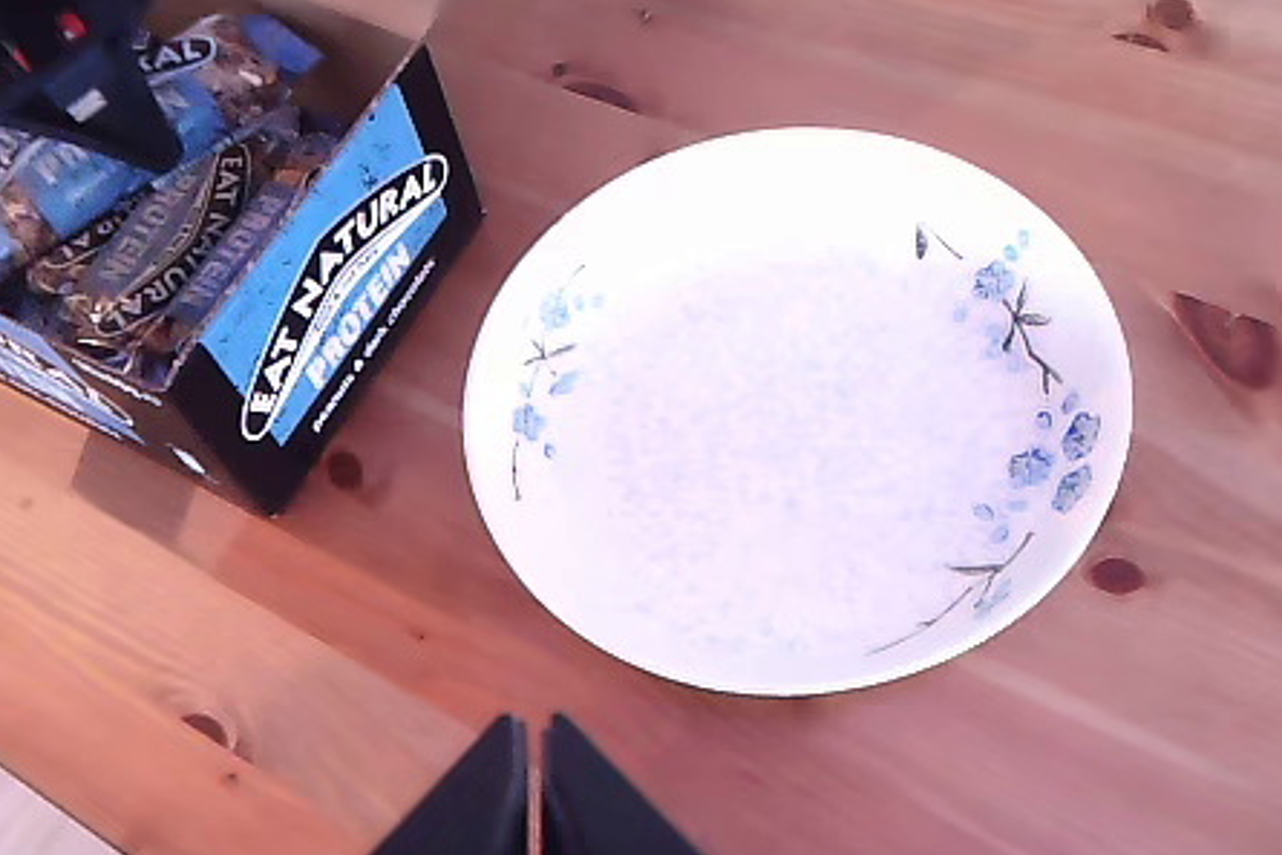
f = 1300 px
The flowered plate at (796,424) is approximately 19.1 cm in width.
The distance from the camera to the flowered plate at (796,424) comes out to 41.4 cm.
